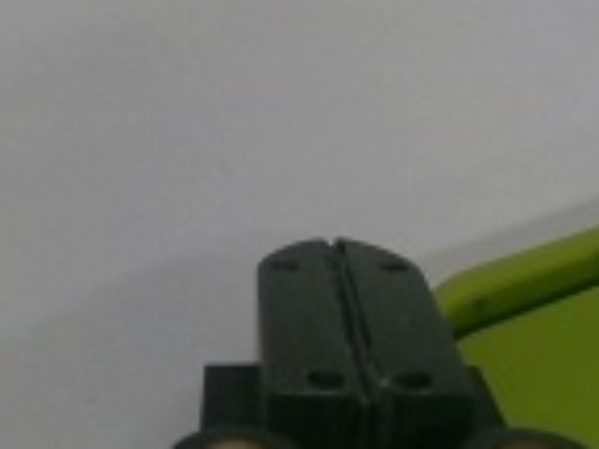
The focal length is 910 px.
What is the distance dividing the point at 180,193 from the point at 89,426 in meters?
0.036

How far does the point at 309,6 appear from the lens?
0.150 m

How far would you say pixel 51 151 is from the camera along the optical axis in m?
0.131

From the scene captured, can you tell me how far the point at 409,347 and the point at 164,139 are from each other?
6.6cm

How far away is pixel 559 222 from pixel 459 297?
3.2cm

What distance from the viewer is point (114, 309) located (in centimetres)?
11.9

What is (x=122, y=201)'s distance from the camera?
0.127 meters

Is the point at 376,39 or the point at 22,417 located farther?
the point at 376,39

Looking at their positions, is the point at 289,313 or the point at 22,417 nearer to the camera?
the point at 289,313

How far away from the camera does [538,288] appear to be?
0.111 metres

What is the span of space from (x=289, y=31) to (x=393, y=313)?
0.242 feet

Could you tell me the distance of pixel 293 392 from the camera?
7.2 cm

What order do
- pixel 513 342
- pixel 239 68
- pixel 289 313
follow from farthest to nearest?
1. pixel 239 68
2. pixel 513 342
3. pixel 289 313

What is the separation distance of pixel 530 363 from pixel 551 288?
0.037ft

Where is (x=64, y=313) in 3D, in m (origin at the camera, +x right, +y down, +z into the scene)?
(-0.031, 0.012, 0.118)

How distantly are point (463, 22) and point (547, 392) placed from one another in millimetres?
69

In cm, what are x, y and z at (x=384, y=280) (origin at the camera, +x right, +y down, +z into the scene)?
(0.8, 0.6, 9.1)

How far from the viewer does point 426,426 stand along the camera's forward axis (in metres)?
0.072

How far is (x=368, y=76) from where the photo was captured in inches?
5.62

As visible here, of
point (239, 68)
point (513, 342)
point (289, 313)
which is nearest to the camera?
point (289, 313)

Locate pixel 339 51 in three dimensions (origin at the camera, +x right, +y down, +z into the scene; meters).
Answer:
(0.006, -0.027, 0.145)

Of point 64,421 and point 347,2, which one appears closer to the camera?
point 64,421

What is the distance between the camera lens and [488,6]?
15.3 cm
